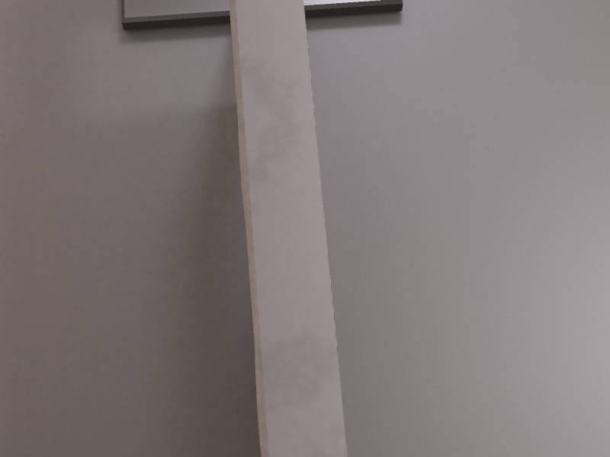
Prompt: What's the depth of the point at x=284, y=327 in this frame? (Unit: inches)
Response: 18.8

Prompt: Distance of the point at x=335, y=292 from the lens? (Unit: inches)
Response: 26.3

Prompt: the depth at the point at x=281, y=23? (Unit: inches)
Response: 20.7

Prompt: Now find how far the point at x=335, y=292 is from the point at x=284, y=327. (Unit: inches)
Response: 7.6

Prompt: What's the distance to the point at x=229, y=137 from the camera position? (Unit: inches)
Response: 27.6

